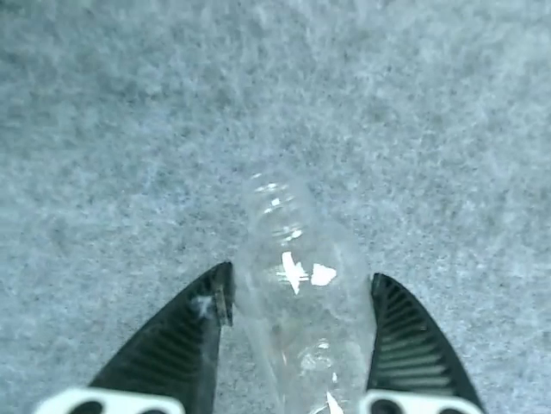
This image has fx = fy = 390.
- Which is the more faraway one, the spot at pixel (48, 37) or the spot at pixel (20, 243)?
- The spot at pixel (20, 243)
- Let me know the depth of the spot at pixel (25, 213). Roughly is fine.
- Approximately 134 millimeters
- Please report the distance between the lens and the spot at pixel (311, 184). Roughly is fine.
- Approximately 135 millimeters
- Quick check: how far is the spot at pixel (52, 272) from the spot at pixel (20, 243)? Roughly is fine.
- Approximately 15 millimeters
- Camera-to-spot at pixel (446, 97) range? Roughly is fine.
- Approximately 127 millimeters
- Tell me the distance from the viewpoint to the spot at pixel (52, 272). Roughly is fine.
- Approximately 142 millimeters
